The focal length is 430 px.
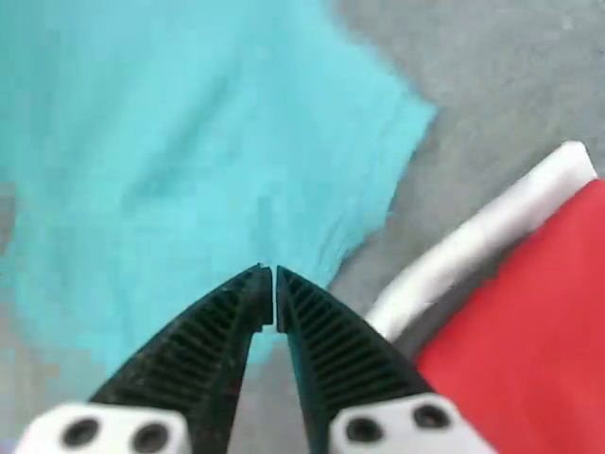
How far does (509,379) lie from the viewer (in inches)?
7.86

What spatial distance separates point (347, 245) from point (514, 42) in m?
0.132

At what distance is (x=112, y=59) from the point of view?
0.192 meters

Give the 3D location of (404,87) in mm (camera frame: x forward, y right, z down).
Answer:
(212, 53, -66)

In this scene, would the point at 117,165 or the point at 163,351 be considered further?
the point at 117,165

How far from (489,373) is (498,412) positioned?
0.022 metres

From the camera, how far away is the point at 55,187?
0.202 m

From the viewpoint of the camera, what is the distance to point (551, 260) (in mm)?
204

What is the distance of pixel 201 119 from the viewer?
0.666ft

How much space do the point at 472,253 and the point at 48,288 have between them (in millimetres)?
217

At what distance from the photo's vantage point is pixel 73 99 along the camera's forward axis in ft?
0.636

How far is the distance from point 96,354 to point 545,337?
221 mm

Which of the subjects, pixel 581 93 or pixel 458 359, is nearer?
pixel 458 359

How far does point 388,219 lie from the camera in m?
0.228

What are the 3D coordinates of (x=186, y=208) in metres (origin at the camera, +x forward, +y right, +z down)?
(0.212, -0.055, -0.006)

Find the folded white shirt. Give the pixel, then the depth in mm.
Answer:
(482, 237), 230 mm

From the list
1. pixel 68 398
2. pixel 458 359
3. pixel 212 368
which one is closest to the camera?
pixel 212 368

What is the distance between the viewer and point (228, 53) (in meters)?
0.198
